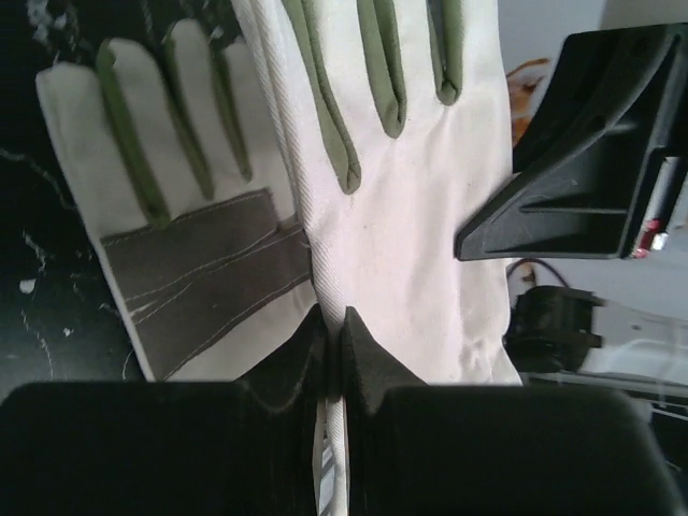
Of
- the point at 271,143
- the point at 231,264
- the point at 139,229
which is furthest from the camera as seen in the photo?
the point at 271,143

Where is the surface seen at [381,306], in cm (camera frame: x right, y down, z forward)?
(1.7, 1.7, 15.8)

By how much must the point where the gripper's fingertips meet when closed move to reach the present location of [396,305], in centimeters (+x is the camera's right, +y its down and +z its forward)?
(2.4, -0.1, 1.5)

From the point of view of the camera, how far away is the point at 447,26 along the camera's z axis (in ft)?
0.496

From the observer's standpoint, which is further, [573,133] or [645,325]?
[645,325]

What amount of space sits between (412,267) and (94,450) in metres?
0.146

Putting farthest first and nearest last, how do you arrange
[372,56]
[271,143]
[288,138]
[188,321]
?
[271,143] > [188,321] > [372,56] > [288,138]

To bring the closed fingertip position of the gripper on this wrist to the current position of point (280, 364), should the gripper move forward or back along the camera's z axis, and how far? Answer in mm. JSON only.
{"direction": "back", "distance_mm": 60}

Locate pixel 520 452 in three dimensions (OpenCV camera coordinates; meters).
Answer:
(0.013, 0.014, 0.030)

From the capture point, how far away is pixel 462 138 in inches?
6.55

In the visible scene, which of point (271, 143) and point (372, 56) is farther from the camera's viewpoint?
point (271, 143)

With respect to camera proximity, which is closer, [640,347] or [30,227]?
[30,227]

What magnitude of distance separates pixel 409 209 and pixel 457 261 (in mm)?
41

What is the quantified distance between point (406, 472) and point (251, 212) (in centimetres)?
25.6

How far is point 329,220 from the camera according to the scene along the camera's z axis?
116 millimetres

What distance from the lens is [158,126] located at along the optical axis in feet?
0.741

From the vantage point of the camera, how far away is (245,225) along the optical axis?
272 mm

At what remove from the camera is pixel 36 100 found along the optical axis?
18.2 cm

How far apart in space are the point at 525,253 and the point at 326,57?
0.438ft

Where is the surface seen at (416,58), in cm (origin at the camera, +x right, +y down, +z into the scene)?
(2.8, -7.2, 14.8)

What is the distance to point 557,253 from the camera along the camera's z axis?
20.3 centimetres

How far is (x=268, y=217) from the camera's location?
11.35 inches

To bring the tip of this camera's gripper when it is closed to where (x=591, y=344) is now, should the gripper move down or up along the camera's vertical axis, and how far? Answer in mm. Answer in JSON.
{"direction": "down", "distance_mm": 62}

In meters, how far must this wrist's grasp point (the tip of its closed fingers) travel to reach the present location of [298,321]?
0.162

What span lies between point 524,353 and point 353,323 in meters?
0.382

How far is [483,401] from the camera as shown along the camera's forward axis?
33mm

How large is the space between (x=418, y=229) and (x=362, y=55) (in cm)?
6.7
